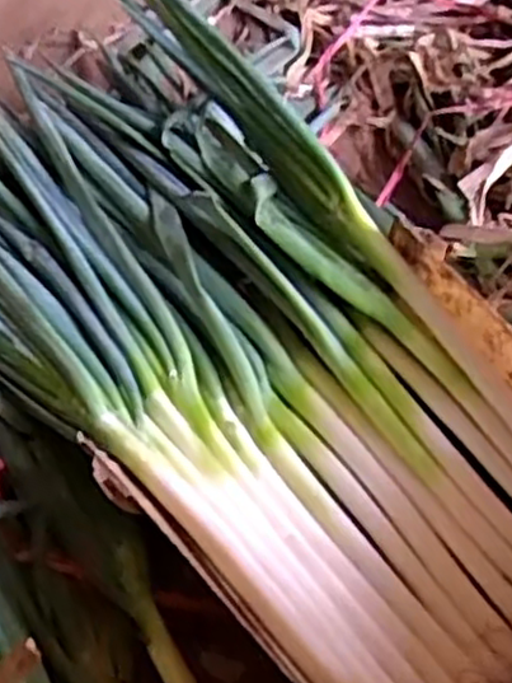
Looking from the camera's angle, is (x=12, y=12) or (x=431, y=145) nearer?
(x=431, y=145)

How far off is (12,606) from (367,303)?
38.5cm

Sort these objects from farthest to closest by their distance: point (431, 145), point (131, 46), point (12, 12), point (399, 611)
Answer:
1. point (12, 12)
2. point (131, 46)
3. point (431, 145)
4. point (399, 611)

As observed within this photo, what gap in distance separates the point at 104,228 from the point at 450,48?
0.471 meters

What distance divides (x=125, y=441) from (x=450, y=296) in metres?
0.290

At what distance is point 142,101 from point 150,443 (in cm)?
48.6

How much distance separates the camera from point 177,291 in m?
0.814

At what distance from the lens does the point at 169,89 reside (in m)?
1.038

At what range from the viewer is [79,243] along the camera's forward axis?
856mm

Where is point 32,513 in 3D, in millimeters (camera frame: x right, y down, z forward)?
(-186, 143, 712)

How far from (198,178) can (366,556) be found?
0.398m

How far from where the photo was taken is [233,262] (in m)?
0.803

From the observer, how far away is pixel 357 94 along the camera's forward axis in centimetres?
103.4

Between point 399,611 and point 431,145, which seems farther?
point 431,145

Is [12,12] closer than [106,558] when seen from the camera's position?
No

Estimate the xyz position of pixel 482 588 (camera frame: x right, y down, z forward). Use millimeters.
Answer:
(175, 191, 674)

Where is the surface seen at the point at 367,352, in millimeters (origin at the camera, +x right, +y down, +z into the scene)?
(97, 10, 751)

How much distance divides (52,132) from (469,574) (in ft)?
2.055

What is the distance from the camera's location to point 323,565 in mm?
669

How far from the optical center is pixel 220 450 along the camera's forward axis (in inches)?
28.80

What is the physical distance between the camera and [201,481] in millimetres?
698

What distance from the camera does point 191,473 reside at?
70.1 centimetres

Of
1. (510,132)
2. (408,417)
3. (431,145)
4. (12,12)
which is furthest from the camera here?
(12,12)
